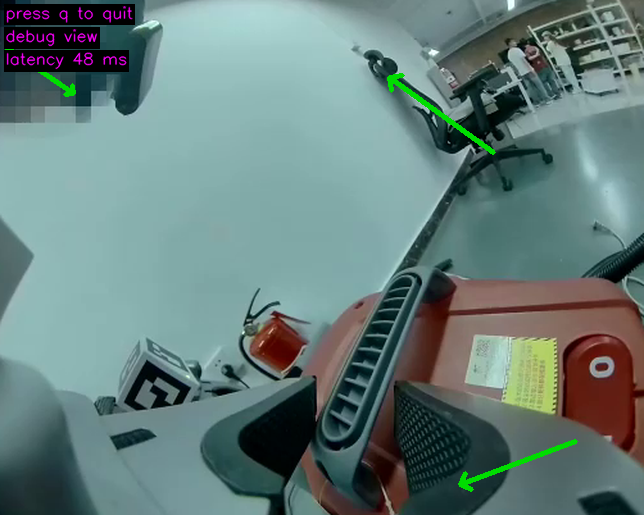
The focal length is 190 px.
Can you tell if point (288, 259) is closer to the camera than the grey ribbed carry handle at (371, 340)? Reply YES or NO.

NO

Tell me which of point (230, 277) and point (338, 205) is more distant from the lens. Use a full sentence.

Seen from the camera, of point (230, 277) and point (338, 205) the further one is point (338, 205).

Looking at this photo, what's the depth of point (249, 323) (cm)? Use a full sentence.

Relative to the camera, point (249, 323) sits at a depth of 49.0 cm.

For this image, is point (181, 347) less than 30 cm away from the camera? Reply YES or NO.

NO

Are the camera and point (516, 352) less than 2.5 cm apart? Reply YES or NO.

NO

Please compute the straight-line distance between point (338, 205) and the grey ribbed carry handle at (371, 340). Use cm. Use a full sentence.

The direct distance between point (338, 205) and the grey ribbed carry handle at (371, 340) works out to 72.0 cm.

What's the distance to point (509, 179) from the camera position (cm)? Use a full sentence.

The estimated depth of point (509, 179) from the camera is 78.3 cm.

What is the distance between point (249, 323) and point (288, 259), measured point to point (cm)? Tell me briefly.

The Euclidean distance from point (249, 323) to point (288, 259) measures 24.5 cm.

